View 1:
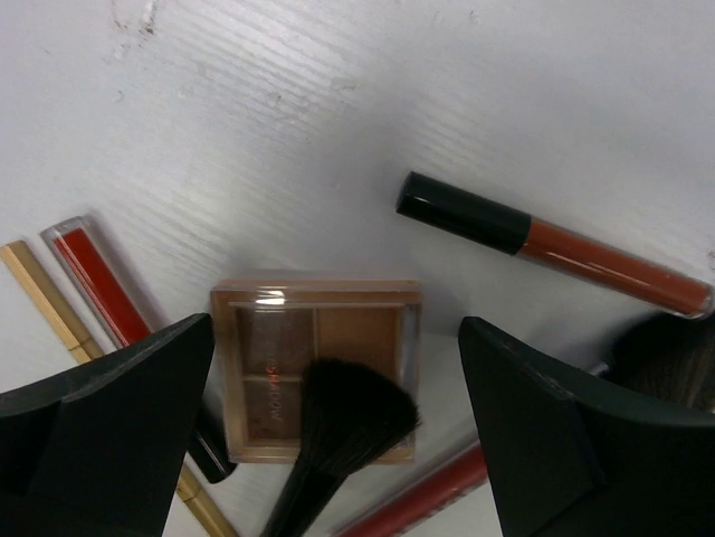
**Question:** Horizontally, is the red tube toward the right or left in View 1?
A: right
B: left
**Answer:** B

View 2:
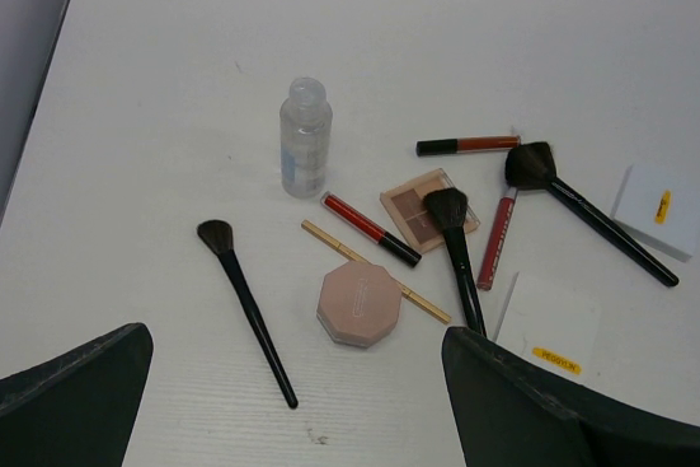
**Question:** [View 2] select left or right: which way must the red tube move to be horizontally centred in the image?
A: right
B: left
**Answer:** B

